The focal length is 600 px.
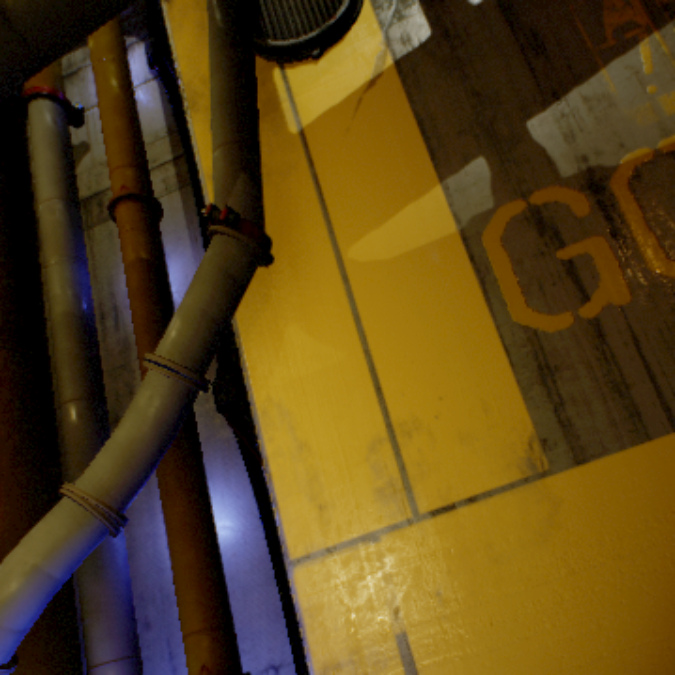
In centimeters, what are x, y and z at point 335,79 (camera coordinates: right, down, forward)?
(3, -152, 400)

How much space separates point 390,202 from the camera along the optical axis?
137 inches

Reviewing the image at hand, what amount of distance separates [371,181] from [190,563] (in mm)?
2281

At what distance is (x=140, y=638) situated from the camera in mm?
3422

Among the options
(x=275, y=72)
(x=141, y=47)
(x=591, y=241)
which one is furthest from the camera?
(x=141, y=47)

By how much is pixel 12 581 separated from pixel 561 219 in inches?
118

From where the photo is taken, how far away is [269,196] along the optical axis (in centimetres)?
381

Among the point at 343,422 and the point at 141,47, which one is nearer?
the point at 343,422

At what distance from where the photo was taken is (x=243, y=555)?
3403 millimetres

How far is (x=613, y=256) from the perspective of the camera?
2.87 meters

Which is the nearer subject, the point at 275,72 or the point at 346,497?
the point at 346,497

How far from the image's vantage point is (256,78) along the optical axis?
3839 millimetres

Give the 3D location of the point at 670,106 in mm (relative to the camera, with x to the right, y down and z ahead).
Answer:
(1718, -1176, 3106)

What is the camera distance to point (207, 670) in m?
2.78

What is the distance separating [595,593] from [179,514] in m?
2.11

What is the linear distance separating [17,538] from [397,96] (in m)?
3.24

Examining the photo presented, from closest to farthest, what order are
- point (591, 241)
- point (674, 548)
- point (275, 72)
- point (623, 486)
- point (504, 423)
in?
point (674, 548)
point (623, 486)
point (504, 423)
point (591, 241)
point (275, 72)

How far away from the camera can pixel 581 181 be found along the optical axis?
3109 millimetres

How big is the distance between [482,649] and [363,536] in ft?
2.44

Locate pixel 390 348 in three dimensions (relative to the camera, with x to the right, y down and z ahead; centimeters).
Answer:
(28, 7, 310)

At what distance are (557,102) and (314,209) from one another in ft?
4.74

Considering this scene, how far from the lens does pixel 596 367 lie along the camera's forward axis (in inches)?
105
